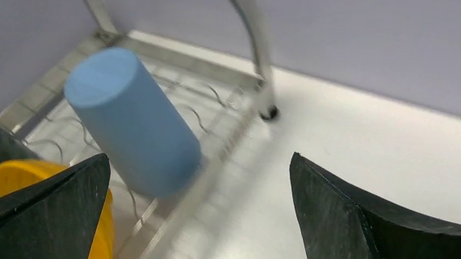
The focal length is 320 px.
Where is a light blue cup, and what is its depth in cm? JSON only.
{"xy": [117, 99], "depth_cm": 22.5}
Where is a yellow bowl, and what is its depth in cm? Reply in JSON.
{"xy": [14, 174], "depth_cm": 25.5}
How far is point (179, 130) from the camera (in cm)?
28.7
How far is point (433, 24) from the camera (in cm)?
29.0
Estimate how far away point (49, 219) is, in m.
0.097
